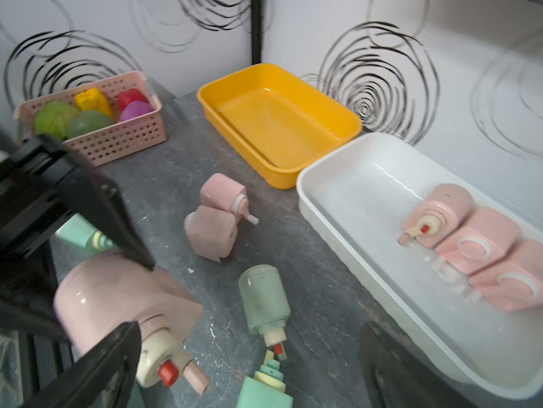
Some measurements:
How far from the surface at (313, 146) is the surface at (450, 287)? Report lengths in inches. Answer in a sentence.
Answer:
The surface at (450, 287) and the surface at (313, 146) are 13.7 inches apart.
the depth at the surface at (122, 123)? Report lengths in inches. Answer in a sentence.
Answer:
From where the picture was taken, the surface at (122, 123) is about 17.9 inches away.
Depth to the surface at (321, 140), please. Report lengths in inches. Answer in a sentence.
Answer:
The distance from the camera to the surface at (321, 140) comes out to 22.1 inches.
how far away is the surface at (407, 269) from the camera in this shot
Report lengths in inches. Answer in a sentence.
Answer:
From the lens, the surface at (407, 269) is about 15.6 inches away.
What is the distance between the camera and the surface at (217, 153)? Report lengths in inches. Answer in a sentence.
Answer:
Relative to the camera, the surface at (217, 153) sits at a depth of 21.0 inches.
